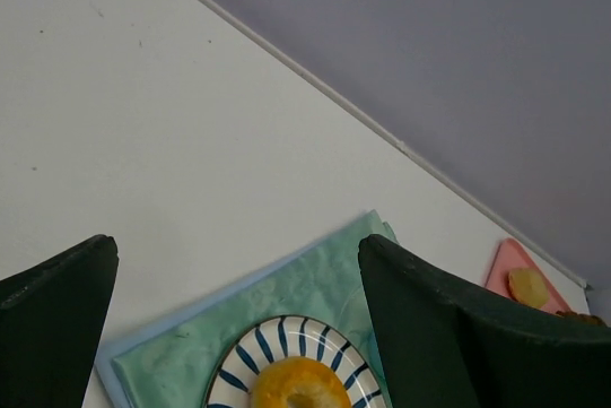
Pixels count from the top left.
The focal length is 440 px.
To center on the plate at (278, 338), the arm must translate right.
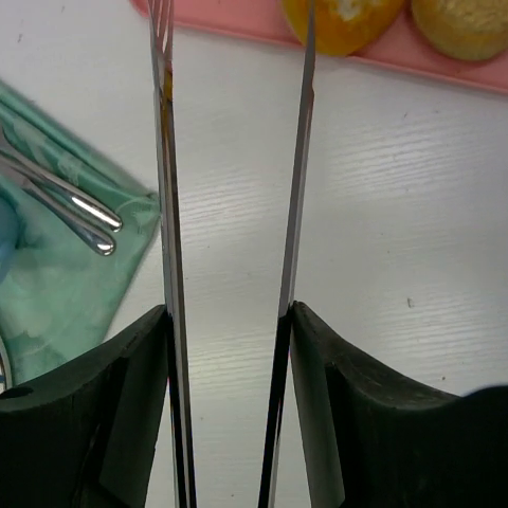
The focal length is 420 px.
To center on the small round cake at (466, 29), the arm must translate right.
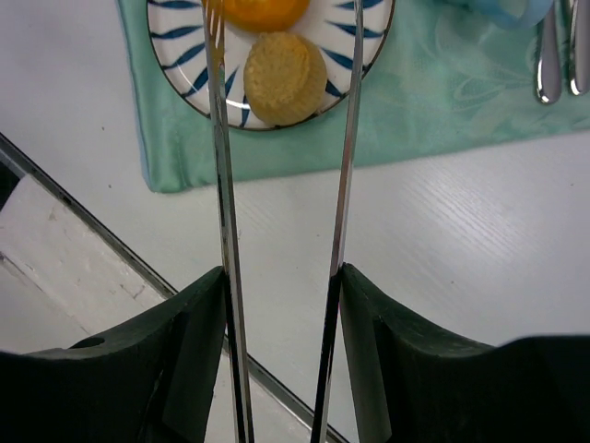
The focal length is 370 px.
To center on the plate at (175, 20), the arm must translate left.
